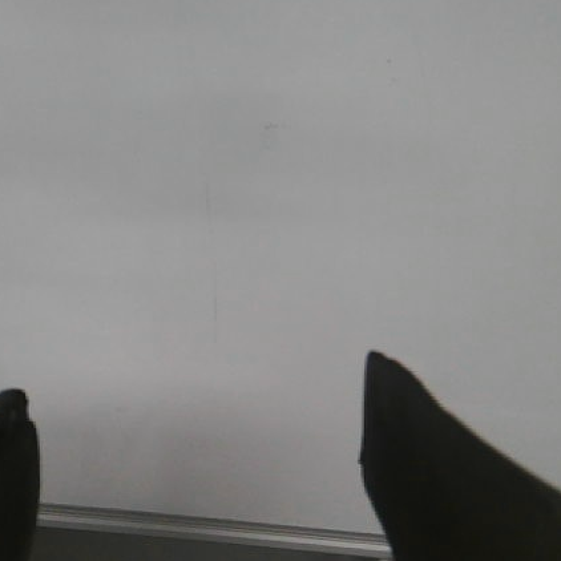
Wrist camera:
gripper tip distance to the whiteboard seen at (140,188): 0.200 m
